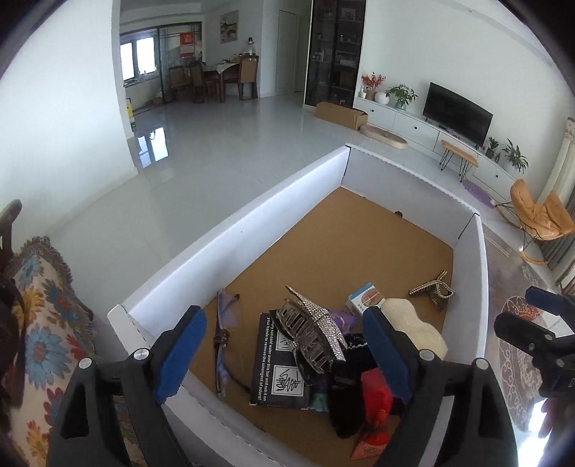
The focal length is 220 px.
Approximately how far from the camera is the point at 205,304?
10.02 inches

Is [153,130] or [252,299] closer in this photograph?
[252,299]

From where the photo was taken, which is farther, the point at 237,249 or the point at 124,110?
the point at 124,110

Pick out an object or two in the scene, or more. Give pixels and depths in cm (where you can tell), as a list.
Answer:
- rhinestone bow clip (313, 334)
- black printed card (279, 366): 18.6 cm

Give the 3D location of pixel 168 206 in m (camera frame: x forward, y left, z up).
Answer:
(1.215, 0.695, 0.249)

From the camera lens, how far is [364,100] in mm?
2194

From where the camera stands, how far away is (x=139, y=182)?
4.611ft

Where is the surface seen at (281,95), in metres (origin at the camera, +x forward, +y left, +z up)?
(3.559, -0.005, 2.969)

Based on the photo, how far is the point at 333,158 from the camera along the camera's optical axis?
34.5cm

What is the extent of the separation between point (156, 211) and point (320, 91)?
271.7cm

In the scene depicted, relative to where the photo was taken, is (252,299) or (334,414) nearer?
(334,414)

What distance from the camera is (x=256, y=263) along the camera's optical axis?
30.5cm

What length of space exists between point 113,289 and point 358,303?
3.463 feet

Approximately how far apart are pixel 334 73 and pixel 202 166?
2.254 metres

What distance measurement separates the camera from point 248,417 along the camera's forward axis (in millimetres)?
176

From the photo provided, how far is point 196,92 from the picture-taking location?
3062 millimetres

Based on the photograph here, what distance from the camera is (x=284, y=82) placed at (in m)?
3.376

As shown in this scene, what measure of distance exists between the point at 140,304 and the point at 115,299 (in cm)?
88.6
